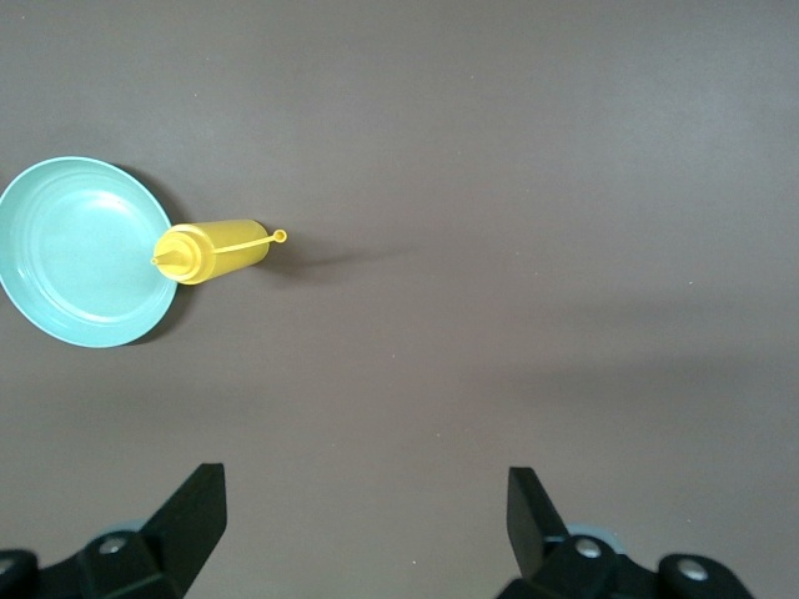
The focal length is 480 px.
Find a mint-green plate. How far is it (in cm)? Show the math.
Location: (81, 225)
Edge pixels: (88, 159), (88, 346)
Apparent span = 346 − 159 = 187 px
Actual span ≈ 19.7 cm
Distance = focal length × actual span / apparent span = 480 × 19.7 / 187 = 50.6 cm
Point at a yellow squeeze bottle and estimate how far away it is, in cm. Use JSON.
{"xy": [197, 252], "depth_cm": 37.2}
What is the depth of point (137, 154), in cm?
49.9
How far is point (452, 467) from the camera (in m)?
0.553
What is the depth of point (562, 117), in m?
0.474
